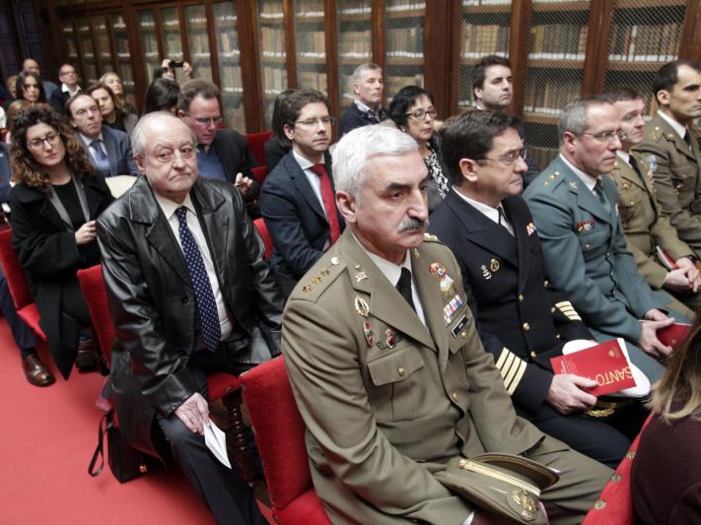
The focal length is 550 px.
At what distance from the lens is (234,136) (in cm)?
366

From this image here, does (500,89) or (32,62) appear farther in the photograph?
(32,62)

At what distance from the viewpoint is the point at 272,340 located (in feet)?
7.40

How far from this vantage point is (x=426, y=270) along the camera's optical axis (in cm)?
161

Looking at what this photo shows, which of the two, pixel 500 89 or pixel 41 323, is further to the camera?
pixel 500 89

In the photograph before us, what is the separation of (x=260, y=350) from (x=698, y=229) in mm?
2539

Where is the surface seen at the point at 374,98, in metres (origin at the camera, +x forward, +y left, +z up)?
(4.49, -0.19, 1.35)

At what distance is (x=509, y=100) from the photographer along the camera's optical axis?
381 centimetres

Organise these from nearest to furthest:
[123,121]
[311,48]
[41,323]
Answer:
[41,323], [123,121], [311,48]

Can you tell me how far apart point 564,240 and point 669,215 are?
4.17 ft

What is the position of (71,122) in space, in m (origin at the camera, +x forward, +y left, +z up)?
(4.00, 2.06, 1.03)

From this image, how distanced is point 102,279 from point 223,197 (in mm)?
578

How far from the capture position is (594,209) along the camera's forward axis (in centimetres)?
237

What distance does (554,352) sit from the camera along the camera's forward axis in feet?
6.81

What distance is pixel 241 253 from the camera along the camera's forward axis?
2.19 meters

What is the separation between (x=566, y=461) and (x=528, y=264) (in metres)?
0.72

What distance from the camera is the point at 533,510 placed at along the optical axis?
130cm

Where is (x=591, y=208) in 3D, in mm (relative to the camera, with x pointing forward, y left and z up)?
(2360, -1028, 232)

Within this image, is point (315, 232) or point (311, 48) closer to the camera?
point (315, 232)

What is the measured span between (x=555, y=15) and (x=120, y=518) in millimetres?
4347

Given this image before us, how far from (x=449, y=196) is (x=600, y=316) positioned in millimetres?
839

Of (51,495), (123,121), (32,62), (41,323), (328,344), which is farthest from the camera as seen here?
(32,62)

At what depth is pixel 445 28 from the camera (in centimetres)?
472
